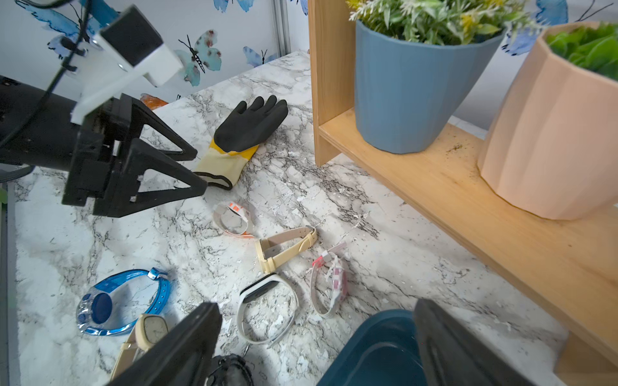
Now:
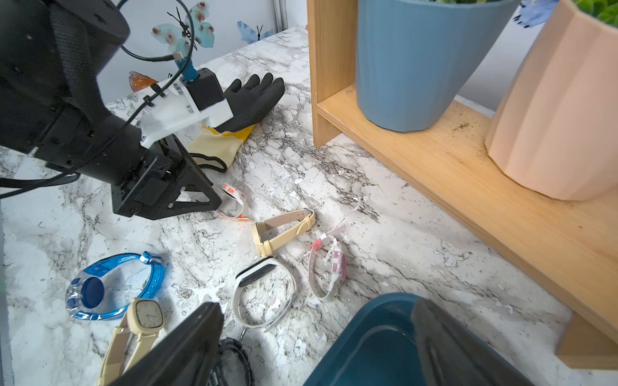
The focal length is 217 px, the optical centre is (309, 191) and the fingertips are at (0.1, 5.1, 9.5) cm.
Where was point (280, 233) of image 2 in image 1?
[283, 250]
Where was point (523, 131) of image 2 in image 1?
[509, 155]
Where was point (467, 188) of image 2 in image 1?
[460, 207]
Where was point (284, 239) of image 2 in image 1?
[286, 255]
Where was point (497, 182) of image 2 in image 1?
[489, 201]
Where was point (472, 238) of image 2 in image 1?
[469, 255]
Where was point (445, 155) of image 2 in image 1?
[440, 175]
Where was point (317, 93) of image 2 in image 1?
[319, 116]
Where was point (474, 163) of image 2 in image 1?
[468, 183]
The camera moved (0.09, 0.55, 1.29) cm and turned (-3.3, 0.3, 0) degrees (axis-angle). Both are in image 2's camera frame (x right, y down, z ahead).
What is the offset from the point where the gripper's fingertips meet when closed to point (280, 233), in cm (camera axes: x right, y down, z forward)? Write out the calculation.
Same point in image 1: (283, 250)
Lens distortion: small
Corrected for the turn = (283, 250) rotated by (3.3, -0.3, 0) degrees = (282, 237)
Parallax in y = 237 - 233 = 4 px, too small to triangulate
Estimated depth ≈ 27.7 cm
Right of the camera ≈ -3.7 cm
Down from the camera ≈ 5.0 cm
Offset = (right, down, depth) - fingertips = (-3.7, 5.0, 27.7) - (0.1, 5.1, 9.5) = (-3.8, -0.1, 18.2) cm
If I closed now, would that point be between the fingertips? no
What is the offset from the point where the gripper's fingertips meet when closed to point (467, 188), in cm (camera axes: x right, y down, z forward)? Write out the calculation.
Same point in image 1: (460, 207)
Lens distortion: small
Corrected for the turn = (460, 207) rotated by (3.3, -0.3, 0) degrees = (458, 194)
Parallax in x = 458 - 467 = -9 px, too small to triangulate
Estimated depth ≈ 21.5 cm
Right of the camera = (x - centre x) × depth / focal length = (467 - 309) × 21.5 / 217 = 15.7 cm
Down from the camera = (y - centre y) × depth / focal length = (188 - 191) × 21.5 / 217 = -0.3 cm
Offset = (right, down, depth) - fingertips = (15.7, -0.3, 21.5) - (0.1, 5.1, 9.5) = (15.6, -5.4, 12.0) cm
If I closed now, would that point be between the fingertips? no
